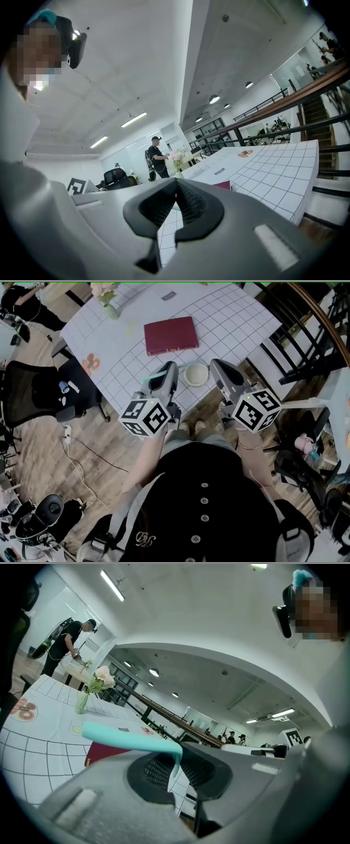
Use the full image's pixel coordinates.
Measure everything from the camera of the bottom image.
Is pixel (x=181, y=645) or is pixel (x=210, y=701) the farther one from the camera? Pixel (x=210, y=701) lies farther out.
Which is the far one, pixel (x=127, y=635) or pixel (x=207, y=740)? It's pixel (x=127, y=635).
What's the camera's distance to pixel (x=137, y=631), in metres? Roughly 2.37 metres.
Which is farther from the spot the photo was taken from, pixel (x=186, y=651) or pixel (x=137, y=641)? Pixel (x=137, y=641) sits farther back.
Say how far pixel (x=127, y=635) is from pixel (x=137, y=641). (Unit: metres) Roughly 1.52 metres.
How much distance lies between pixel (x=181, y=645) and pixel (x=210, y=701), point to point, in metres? It comes to 4.47 metres.
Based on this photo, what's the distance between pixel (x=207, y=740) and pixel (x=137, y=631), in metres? Just about 3.90 metres.
